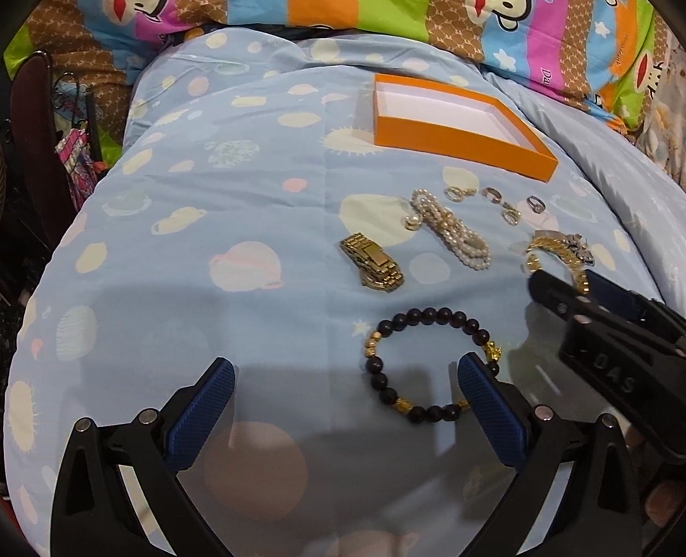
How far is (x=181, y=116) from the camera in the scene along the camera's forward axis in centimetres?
29.9

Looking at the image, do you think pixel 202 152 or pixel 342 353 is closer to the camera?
pixel 342 353

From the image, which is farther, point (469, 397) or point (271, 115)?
point (271, 115)

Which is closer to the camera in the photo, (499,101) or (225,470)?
(225,470)

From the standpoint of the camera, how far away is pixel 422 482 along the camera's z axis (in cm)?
9.0

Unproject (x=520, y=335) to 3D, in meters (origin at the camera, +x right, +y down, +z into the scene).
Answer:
(0.101, 0.033, 0.129)

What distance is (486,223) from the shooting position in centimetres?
18.0

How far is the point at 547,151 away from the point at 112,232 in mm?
447

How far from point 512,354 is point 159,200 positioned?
278 millimetres

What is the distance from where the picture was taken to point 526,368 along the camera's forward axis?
0.118 metres

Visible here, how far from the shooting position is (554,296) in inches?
4.53

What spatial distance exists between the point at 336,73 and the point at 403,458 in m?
0.479

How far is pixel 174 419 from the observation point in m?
0.064

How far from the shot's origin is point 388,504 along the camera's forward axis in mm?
84

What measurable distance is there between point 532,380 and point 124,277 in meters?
0.259

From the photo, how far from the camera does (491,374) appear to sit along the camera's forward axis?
0.086 m

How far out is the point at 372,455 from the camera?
0.321 ft

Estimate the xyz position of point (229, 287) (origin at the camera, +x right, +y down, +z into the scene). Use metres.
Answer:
(-0.063, 0.005, 0.143)

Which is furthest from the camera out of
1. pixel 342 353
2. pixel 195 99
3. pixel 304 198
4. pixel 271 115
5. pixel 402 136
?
pixel 195 99

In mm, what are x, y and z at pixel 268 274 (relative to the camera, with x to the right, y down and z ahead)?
(-42, -2, 149)

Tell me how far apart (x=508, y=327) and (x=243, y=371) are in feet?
0.465

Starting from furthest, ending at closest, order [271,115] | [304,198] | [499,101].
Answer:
[499,101] → [271,115] → [304,198]

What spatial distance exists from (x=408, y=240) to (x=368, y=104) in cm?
24.2
